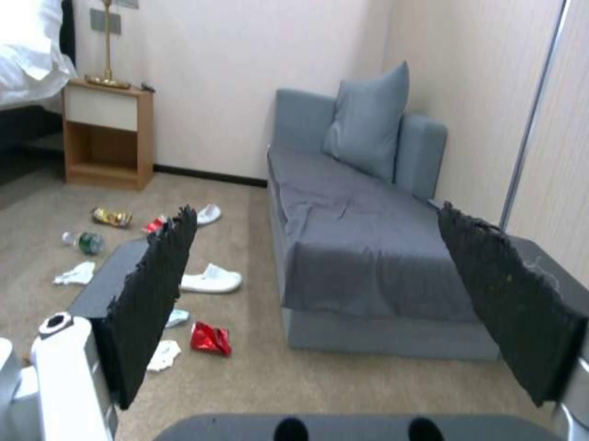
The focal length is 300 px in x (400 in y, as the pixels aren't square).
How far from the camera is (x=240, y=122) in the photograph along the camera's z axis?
7.005ft

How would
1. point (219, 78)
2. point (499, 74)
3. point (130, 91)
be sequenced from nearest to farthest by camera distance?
point (499, 74) → point (130, 91) → point (219, 78)

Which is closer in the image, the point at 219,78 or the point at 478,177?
the point at 478,177

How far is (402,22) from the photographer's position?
1912 millimetres

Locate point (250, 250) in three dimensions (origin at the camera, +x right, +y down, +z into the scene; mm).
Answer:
(-221, 105, 1439)

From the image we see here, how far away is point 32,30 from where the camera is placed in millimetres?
1568

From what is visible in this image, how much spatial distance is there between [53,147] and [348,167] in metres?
1.899

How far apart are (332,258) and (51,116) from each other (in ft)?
5.849

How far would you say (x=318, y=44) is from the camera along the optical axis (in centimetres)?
207.7

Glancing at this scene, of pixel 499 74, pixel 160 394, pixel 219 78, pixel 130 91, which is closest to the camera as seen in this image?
pixel 160 394

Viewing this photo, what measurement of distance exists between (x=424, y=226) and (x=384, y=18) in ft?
4.979

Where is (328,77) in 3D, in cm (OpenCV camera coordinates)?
(23.6, -77.8, 213.9)

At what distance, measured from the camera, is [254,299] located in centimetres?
113.2

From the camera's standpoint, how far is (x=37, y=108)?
1.535m

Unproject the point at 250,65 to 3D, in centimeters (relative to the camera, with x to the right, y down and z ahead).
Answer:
(-31.2, -80.8, 205.2)

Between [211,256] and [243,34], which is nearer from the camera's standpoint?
[211,256]

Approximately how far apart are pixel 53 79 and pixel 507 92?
79.26 inches

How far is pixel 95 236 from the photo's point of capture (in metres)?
1.152

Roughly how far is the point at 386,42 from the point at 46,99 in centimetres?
206.6

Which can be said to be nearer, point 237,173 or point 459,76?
point 459,76

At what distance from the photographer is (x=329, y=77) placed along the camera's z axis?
7.020 feet

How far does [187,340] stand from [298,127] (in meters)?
1.407

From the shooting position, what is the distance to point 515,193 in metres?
1.045
